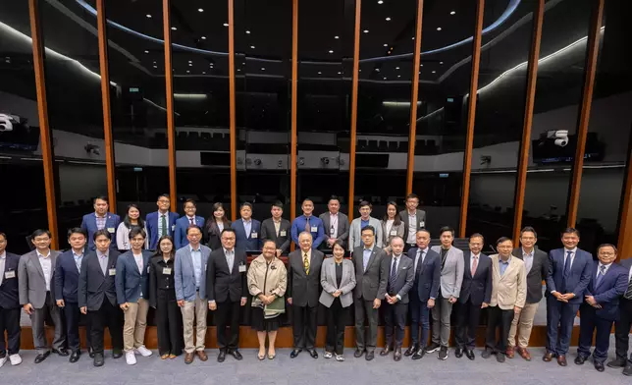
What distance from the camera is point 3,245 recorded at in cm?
309

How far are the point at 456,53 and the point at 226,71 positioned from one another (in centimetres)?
412

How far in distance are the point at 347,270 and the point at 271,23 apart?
171 inches

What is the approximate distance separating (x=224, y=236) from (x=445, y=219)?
4.16 meters

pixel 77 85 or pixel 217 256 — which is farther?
pixel 77 85

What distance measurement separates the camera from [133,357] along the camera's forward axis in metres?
3.23

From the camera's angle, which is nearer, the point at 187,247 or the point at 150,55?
the point at 187,247

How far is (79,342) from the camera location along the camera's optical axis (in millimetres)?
3340

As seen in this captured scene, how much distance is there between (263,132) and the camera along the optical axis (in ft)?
16.9

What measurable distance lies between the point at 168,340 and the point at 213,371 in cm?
68

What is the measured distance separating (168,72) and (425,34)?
4561 mm

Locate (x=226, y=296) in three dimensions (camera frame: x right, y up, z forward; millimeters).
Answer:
(-1017, -1172, 3223)

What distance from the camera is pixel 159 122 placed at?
16.6 feet

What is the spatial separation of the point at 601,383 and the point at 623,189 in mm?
3831

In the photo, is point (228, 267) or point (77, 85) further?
point (77, 85)

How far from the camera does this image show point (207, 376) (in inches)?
119

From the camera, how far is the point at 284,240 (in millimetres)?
4293

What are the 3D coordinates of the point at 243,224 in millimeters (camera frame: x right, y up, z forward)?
(-1075, -475, 4242)

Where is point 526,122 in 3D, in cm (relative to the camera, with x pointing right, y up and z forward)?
(389, 130, 525)

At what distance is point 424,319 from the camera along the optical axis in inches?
135

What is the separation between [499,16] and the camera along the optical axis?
5.07m
